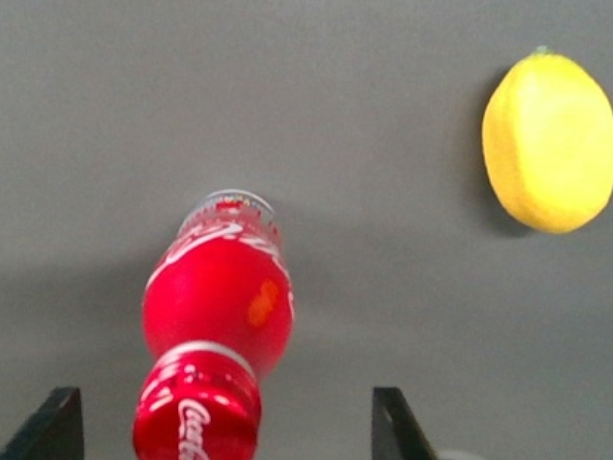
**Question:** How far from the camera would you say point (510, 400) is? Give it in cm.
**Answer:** 33.3cm

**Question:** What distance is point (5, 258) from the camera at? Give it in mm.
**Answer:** 284mm

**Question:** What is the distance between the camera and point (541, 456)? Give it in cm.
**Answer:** 34.2cm

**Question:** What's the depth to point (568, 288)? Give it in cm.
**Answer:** 32.2cm

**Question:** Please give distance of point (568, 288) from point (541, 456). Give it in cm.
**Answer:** 10.1cm

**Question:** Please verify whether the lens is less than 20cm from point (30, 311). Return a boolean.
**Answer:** false

